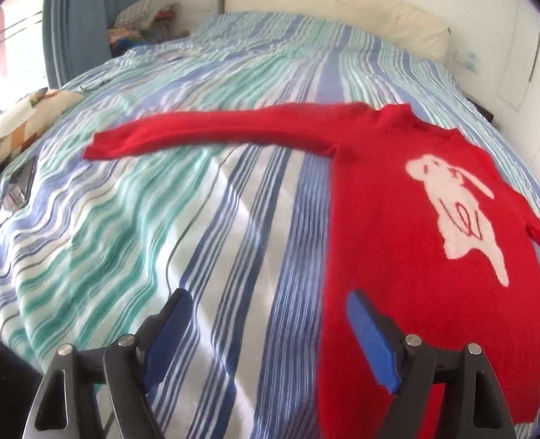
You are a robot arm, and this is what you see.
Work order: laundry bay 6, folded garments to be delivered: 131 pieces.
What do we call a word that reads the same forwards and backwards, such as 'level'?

A word that reads the same in both directions is called a palindrome.

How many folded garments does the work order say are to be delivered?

131 pieces

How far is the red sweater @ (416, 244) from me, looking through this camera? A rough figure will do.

About 0.17 metres.

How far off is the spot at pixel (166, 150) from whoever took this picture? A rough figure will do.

About 0.23 metres.

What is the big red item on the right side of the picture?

A long-sleeved top

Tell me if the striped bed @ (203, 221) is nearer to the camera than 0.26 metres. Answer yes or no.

Yes.

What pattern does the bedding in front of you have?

Wavy stripes

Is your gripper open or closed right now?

Open

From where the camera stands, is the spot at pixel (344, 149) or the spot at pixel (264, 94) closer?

The spot at pixel (344, 149).

